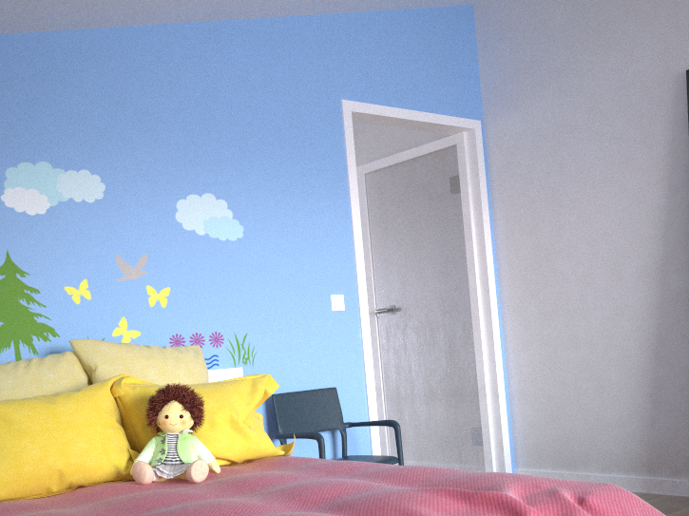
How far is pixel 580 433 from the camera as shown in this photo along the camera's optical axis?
14.7 feet

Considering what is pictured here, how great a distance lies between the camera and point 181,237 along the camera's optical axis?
3.73 metres

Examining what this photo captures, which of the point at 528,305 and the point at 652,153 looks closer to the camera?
the point at 652,153

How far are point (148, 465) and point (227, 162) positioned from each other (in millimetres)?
1735

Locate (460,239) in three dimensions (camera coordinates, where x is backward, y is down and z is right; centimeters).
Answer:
(-505, -10, 69)

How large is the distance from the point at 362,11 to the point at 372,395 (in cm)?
202

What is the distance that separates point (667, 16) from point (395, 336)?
7.93ft

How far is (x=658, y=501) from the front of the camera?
155 inches

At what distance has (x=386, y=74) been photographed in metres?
4.63

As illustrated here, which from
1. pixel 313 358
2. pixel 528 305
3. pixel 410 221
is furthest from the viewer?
pixel 410 221

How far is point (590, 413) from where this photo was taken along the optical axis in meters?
4.43

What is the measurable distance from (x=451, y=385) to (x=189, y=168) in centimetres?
218

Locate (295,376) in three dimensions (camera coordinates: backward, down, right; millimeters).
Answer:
(-3984, 567, -236)

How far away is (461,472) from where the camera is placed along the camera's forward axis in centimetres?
233

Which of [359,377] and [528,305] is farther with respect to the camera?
[528,305]

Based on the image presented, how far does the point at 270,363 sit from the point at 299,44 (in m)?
1.60

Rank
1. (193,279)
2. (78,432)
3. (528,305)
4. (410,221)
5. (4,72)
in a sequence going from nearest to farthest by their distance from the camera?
(78,432) < (4,72) < (193,279) < (528,305) < (410,221)

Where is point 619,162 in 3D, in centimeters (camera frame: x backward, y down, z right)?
(-434, -48, 139)

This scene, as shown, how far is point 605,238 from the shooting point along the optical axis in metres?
4.39

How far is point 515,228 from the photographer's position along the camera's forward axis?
4864mm

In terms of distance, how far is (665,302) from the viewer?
4.11m

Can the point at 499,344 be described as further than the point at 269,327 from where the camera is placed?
Yes

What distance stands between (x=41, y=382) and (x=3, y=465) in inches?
19.7
